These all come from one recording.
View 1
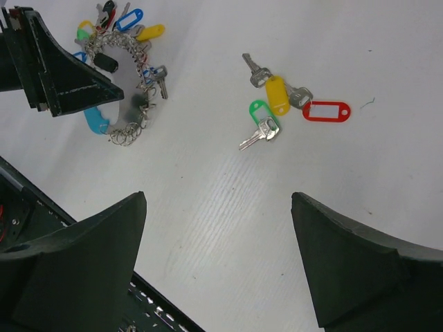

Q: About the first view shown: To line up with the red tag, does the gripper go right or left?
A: Right
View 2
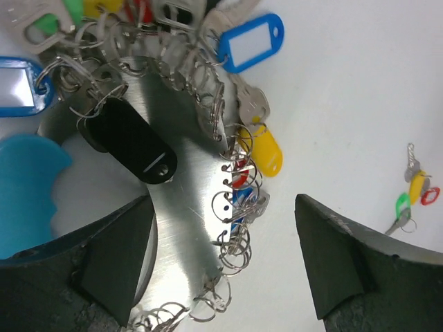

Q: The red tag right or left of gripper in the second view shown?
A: Right
